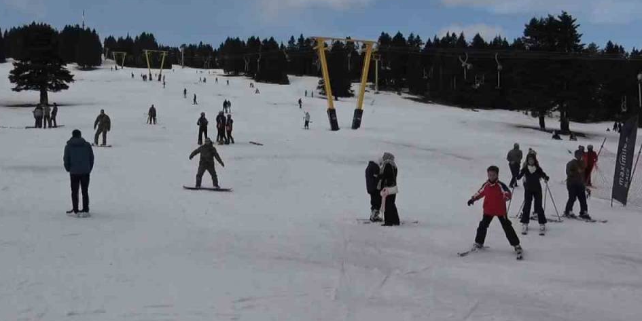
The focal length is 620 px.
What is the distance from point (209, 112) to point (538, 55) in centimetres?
2598

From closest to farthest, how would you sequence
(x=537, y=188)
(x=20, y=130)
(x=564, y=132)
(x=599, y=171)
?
(x=537, y=188)
(x=599, y=171)
(x=20, y=130)
(x=564, y=132)

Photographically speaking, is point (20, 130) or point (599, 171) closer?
point (599, 171)

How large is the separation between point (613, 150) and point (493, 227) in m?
33.0

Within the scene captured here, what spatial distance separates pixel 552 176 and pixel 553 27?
33559 mm

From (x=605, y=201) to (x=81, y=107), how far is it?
44739 millimetres

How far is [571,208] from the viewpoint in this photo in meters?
15.0

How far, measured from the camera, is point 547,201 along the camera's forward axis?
1875 centimetres

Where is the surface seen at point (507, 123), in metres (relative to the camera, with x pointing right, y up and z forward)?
(17.14, 3.45, 58.72)

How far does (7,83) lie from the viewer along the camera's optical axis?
247ft

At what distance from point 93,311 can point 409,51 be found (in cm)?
4217

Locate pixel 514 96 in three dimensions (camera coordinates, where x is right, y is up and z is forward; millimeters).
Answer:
(17561, 5872, 57898)

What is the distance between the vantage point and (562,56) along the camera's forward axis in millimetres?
43607

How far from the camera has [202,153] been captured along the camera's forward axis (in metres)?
16.8

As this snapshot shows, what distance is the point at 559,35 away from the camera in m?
54.4

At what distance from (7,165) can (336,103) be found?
5406 cm

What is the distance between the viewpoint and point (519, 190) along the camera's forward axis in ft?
66.9

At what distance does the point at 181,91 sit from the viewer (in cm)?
7069

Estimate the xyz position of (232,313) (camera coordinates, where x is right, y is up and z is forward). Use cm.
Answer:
(-88, -151, 603)

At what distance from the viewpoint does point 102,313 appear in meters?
5.68

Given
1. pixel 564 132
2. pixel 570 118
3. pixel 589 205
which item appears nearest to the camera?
pixel 589 205

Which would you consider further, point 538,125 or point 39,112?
point 538,125

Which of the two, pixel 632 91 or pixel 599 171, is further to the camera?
pixel 632 91
